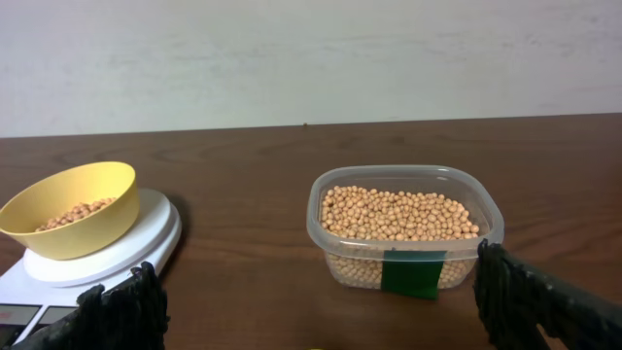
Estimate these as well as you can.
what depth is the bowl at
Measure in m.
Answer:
0.346
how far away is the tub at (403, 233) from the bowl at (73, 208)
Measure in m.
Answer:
0.352
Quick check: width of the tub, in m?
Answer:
0.151
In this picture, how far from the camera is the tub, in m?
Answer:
0.277
